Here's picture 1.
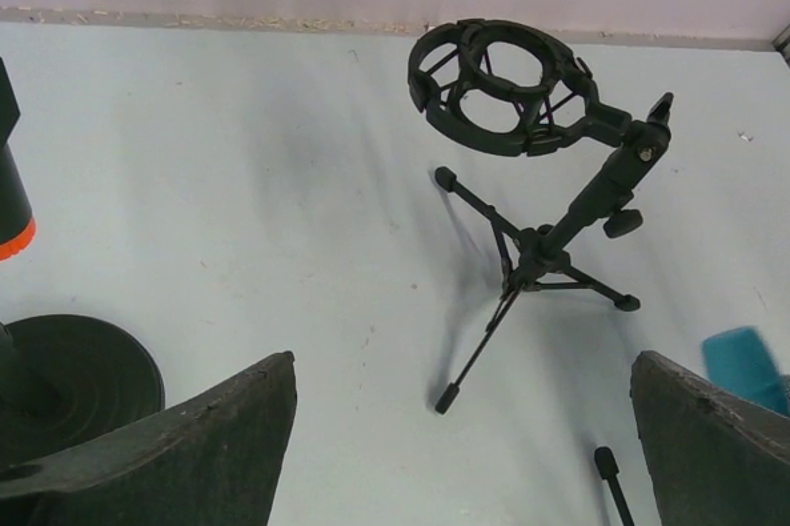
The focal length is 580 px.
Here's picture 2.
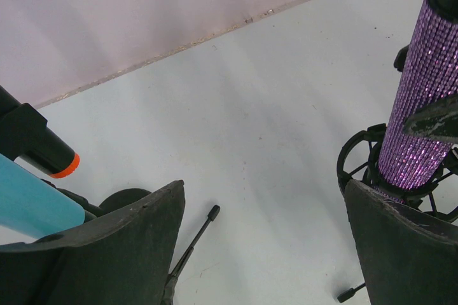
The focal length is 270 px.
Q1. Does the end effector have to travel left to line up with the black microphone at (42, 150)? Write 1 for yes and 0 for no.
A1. 1

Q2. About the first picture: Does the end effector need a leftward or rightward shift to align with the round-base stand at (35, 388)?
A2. Hmm, left.

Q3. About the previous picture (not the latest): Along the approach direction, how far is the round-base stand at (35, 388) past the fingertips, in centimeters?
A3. 6.4 centimetres from the fingertips.

